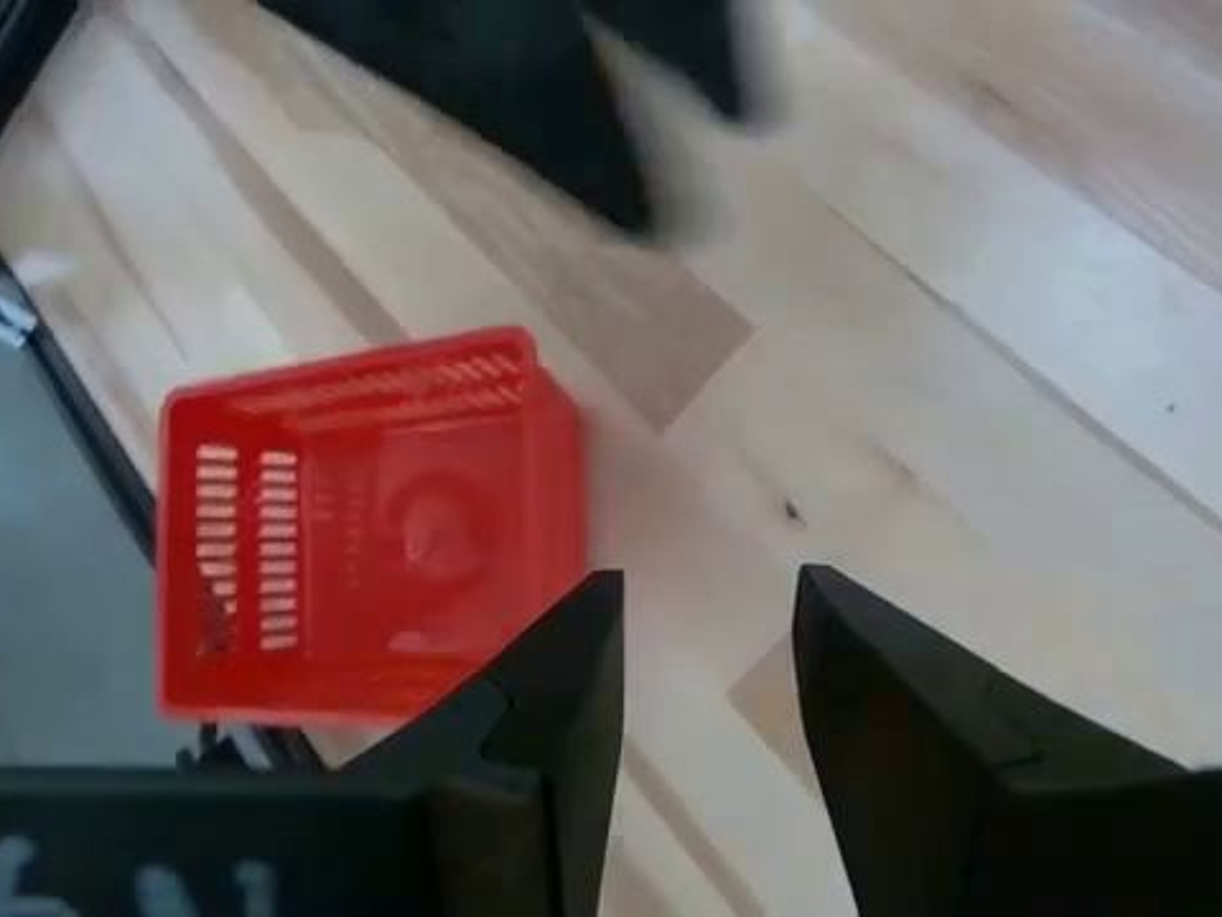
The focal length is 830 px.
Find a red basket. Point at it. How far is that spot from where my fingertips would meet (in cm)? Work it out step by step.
Where the fingertips would meet: at (702, 603), depth ≈ 10.9 cm
Red basket: at (372, 472), depth ≈ 32.2 cm
Ahead = object depth - fingertip depth = 32.2 - 10.9 = 21.3 cm
Right of the fingertips ≈ -10.8 cm
Down from the fingertips ≈ -1.5 cm
Distance = √(ahead² + right² + down²) = √(21.3² + (-10.8)² + (-1.5)²) = 23.9 cm
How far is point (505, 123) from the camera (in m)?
0.126
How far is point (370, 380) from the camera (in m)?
0.278
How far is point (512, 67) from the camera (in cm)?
12.1
